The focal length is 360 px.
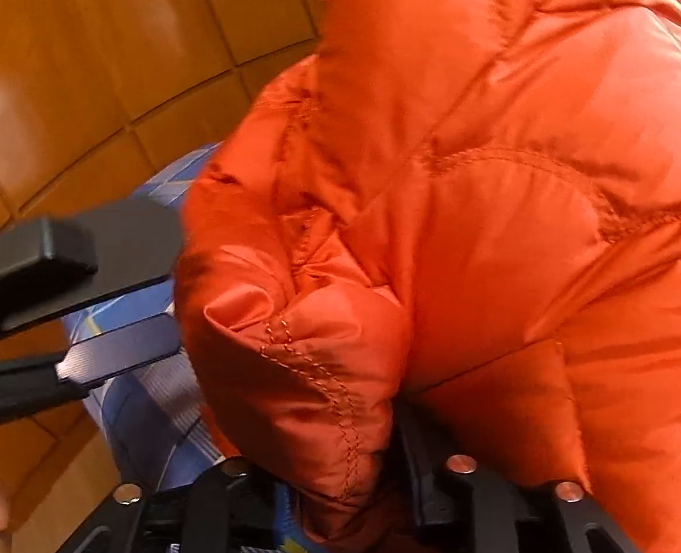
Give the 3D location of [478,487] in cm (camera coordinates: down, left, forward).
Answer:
(4.4, -2.9, 6.4)

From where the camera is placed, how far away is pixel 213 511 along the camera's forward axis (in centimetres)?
6.0

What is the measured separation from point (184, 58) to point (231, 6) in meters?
0.244

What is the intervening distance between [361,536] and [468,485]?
0.151ft

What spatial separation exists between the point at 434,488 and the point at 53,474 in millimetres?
1120

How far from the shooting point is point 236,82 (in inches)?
39.29

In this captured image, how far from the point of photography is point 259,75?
1.039 metres

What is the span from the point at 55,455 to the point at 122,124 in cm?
93.3

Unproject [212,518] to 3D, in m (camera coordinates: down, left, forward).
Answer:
(0.048, 0.026, 0.058)

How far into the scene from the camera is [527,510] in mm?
58

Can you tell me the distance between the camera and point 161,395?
217 mm

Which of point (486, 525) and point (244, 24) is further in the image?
point (244, 24)

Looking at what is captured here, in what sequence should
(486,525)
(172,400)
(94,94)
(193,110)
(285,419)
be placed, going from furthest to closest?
(193,110) → (94,94) → (172,400) → (285,419) → (486,525)

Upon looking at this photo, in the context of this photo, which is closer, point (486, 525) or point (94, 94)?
point (486, 525)

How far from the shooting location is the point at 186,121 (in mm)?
935

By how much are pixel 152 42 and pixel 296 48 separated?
50.5 cm

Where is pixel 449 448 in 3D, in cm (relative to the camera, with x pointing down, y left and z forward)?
(4.4, -2.8, 8.4)

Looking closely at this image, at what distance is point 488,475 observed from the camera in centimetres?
6.7

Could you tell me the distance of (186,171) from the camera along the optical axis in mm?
767

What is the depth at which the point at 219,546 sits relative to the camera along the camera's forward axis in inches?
2.01

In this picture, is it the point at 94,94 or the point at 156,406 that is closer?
the point at 156,406

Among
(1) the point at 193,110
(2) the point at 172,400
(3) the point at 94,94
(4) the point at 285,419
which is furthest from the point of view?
(1) the point at 193,110

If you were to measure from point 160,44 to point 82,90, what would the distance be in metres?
0.259
